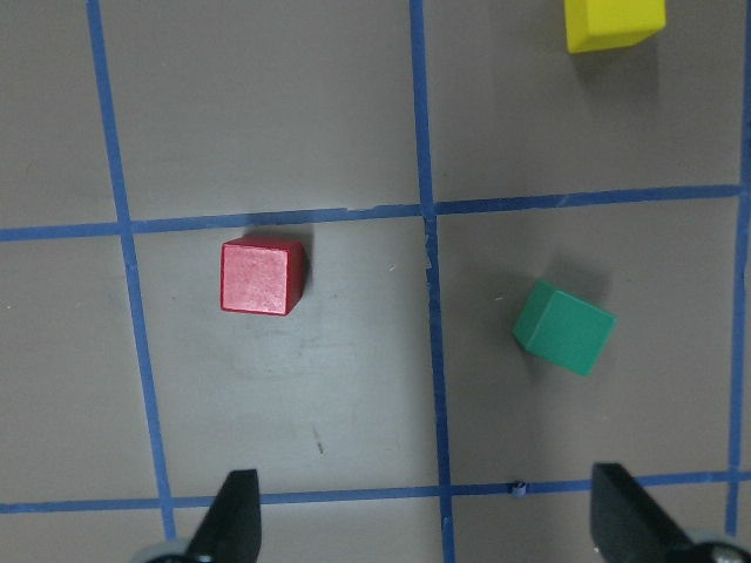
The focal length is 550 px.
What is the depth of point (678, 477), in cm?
46.5
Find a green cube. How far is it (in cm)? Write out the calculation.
Pixel: (561, 329)
Opposite edges: (524, 309), (601, 349)
Apparent span = sqrt((601 - 524)^2 + (349 - 309)^2) = 87 px
Actual span ≈ 6.3 cm
Distance from the camera = focal length * actual span / apparent span = 550 * 6.3 / 87 = 39.8 cm
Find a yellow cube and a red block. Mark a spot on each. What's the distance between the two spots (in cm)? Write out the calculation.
Yellow cube: at (599, 24), depth ≈ 35.3 cm
Red block: at (262, 269), depth ≈ 38.7 cm
Offset across the image ≈ 27.4 cm
Depth offset = 38.7 - 35.3 = 3.4 cm
Total distance = sqrt(offset across the image^2 + depth offset^2) = sqrt(27.4^2 + 3.4^2) = 27.6 cm
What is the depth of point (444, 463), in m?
0.468
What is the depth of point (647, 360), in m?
0.446
